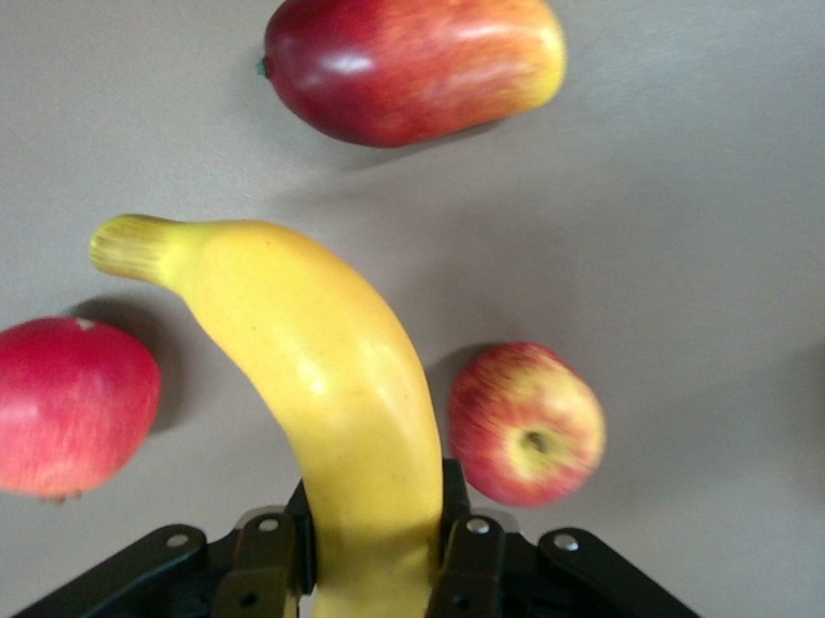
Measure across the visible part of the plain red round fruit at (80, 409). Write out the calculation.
Real span: about 7.5 cm
Opposite edges: (80, 318), (80, 492)
Span in the image = 492 - 318 = 174 px
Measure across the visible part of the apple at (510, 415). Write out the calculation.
Real span: about 7.5 cm
Opposite edges: (463, 368), (581, 486)
Span in the image = sqrt((581 - 463)^2 + (486 - 368)^2) = 167 px
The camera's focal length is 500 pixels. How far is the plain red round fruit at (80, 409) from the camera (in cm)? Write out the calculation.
Distance from the camera = focal length * real span / span in the image = 500 * 7.5 / 174 = 21.6 cm
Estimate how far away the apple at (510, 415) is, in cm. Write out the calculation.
Distance from the camera = focal length * real span / span in the image = 500 * 7.5 / 167 = 22.5 cm
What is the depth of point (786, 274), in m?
0.273
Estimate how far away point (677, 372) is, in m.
0.283
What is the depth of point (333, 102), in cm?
19.3
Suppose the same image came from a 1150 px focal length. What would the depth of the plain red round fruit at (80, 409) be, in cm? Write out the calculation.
Distance from the camera = focal length * real span / span in the image = 1150 * 7.5 / 174 = 49.6 cm
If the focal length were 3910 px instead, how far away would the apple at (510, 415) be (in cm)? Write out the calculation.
Distance from the camera = focal length * real span / span in the image = 3910 * 7.5 / 167 = 175.6 cm
